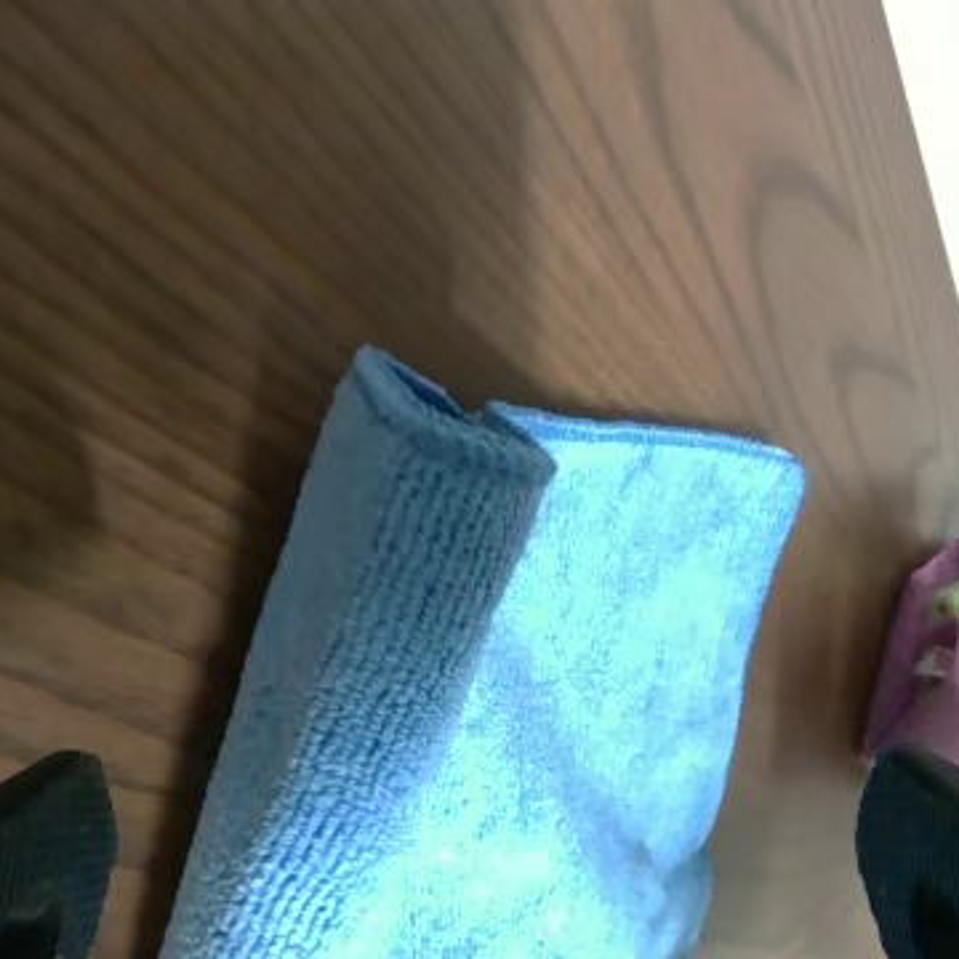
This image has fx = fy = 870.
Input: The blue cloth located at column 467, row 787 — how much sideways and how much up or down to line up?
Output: 0.000 meters right, then 0.075 meters down
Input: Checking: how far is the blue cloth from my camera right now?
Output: about 0.193 meters
